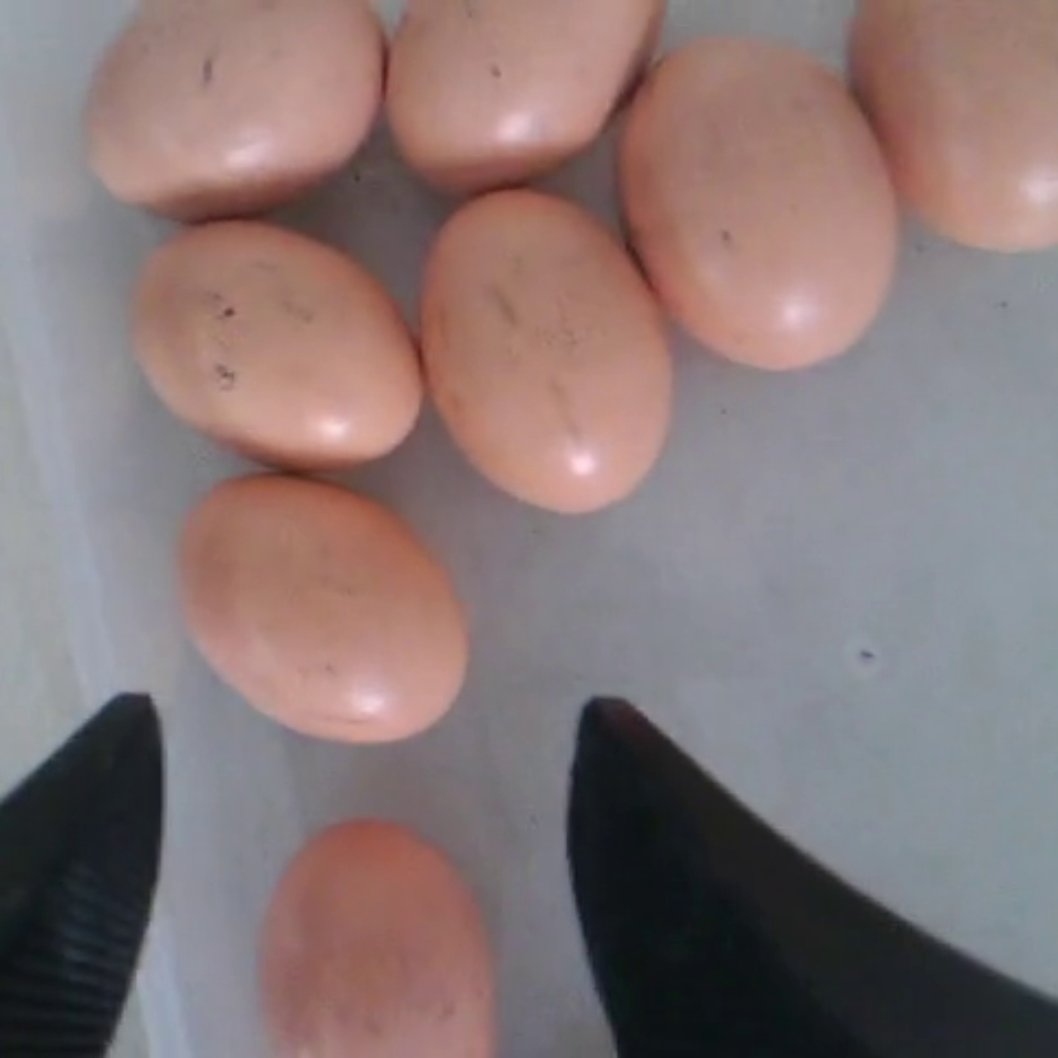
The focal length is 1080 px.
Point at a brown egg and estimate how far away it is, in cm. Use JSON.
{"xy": [373, 937], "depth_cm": 18.0}
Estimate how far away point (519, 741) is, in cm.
22.0
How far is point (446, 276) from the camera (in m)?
0.187
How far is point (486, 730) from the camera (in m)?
0.221
